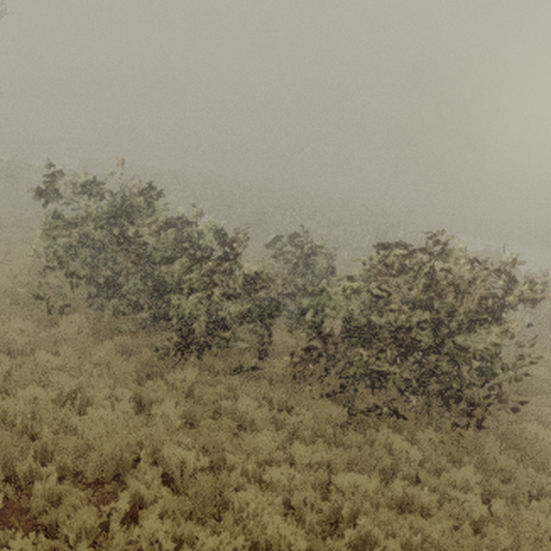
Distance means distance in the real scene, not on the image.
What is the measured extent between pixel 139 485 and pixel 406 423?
15.9 feet

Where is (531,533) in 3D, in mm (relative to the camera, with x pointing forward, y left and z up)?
(7003, -3246, -3280)

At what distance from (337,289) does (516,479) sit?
4.13 metres

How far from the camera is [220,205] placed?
1226 inches

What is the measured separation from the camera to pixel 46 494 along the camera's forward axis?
6309mm

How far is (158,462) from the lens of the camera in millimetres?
7708

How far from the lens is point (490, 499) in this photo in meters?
8.42

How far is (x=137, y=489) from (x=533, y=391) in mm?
9550

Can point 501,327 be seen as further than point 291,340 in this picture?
No

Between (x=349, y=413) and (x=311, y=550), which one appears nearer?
(x=311, y=550)

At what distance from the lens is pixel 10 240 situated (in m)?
17.9

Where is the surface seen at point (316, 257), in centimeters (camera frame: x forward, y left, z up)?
(1369, -102, 45)

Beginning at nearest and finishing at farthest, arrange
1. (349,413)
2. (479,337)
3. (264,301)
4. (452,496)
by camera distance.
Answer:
(452,496) → (479,337) → (349,413) → (264,301)

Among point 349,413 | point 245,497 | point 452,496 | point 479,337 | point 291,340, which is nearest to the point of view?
point 245,497

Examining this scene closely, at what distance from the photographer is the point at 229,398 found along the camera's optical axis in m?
9.95

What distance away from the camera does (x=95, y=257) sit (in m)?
12.4

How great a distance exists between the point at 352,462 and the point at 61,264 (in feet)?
23.9

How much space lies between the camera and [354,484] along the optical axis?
7789 mm

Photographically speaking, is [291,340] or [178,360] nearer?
[178,360]
